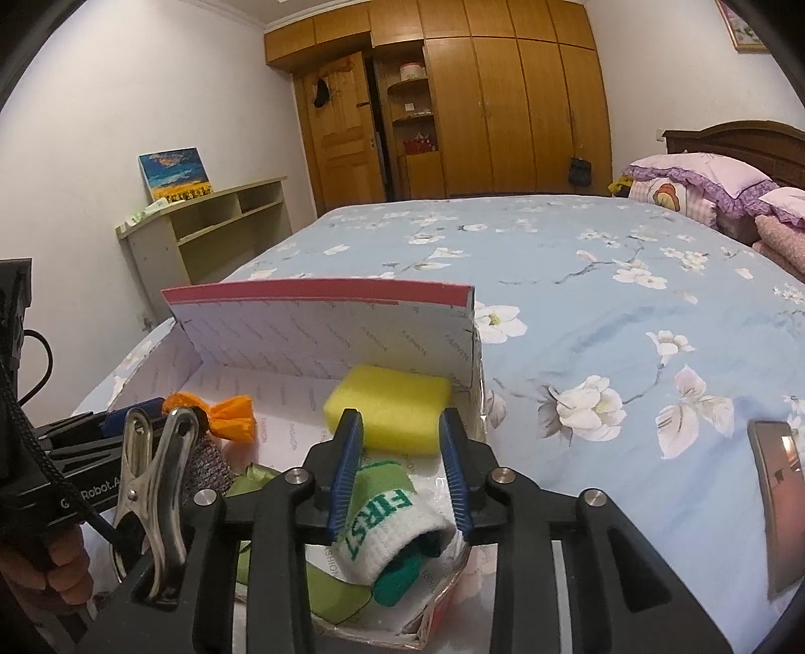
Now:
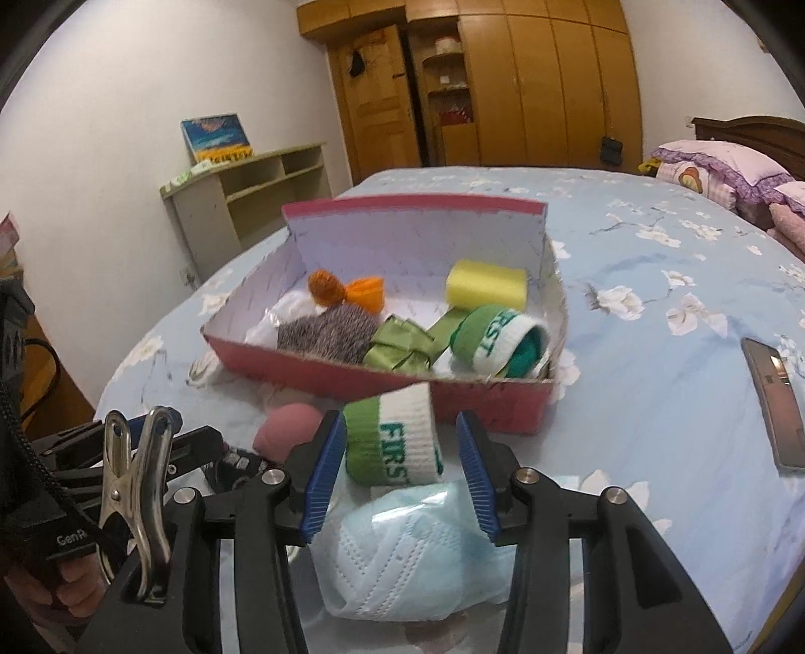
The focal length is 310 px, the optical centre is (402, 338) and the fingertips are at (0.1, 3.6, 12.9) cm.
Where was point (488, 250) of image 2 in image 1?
[393, 352]
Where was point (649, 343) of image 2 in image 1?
[631, 482]
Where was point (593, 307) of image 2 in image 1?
[550, 429]
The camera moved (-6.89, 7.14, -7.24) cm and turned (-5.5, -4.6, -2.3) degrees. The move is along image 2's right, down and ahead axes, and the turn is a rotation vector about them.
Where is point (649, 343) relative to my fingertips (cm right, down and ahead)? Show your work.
Same point in image 1: (631, 482)
Lens distortion: too large to triangulate
Depth ~ 19.8 cm
Right of the camera ~ 20.5 cm
Down from the camera ~ 0.4 cm
From the fingertips = (right, down, depth) - fingertips = (20.5, 0.4, 19.8) - (0.1, 3.6, 12.9) = (20.4, -3.2, 6.9) cm
If I closed now, would that point be between the fingertips? no
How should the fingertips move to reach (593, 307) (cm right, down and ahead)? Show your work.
Same point in image 1: (550, 429)
Lens distortion: too large to triangulate
Depth ~ 24.3 cm
Right of the camera ~ 17.4 cm
Down from the camera ~ -2.8 cm
From the fingertips = (right, down, depth) - fingertips = (17.4, -2.8, 24.3) - (0.1, 3.6, 12.9) = (17.3, -6.4, 11.4) cm
If I closed now, would that point be between the fingertips? no
